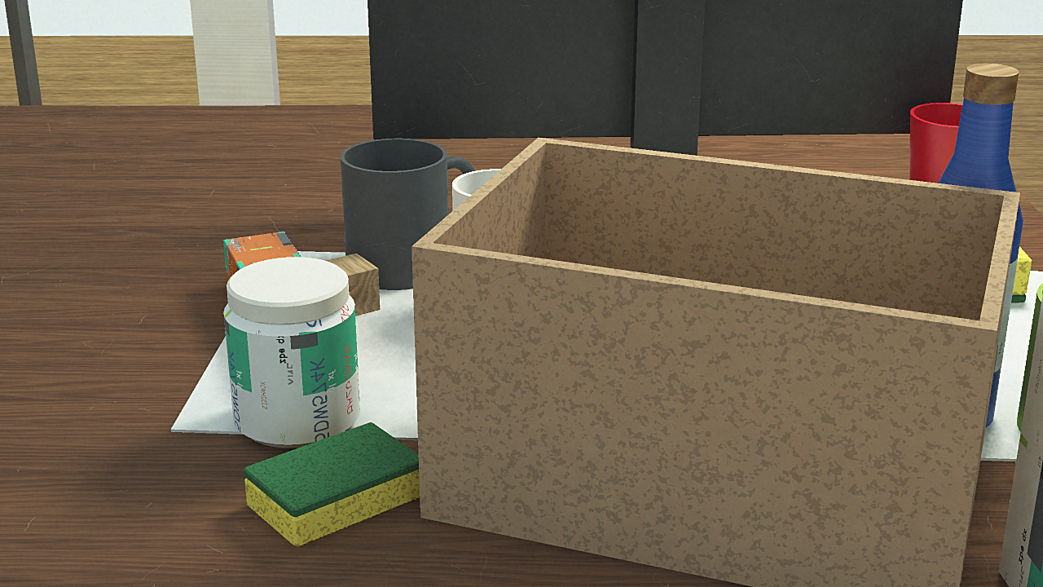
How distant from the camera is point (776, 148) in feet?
4.824

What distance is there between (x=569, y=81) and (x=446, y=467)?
512mm

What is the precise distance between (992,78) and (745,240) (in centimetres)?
17.5

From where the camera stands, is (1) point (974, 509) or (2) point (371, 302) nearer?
(1) point (974, 509)

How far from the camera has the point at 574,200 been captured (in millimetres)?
948

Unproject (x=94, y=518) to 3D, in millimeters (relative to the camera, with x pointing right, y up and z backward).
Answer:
(-249, -131, -850)

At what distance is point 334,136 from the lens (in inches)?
59.32

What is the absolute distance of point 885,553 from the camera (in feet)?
2.458

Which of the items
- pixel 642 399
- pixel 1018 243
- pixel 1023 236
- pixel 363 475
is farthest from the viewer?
pixel 1023 236

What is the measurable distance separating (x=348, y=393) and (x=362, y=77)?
163.22 inches

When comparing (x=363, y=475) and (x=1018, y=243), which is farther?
(x=1018, y=243)

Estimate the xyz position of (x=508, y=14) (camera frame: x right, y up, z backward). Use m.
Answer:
(-0.011, 0.234, -1.221)

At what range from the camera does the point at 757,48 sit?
1241 mm

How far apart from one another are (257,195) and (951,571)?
2.616 feet

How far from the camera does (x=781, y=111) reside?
49.78 inches

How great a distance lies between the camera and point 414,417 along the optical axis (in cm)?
95.7

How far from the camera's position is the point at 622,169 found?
36.53 inches
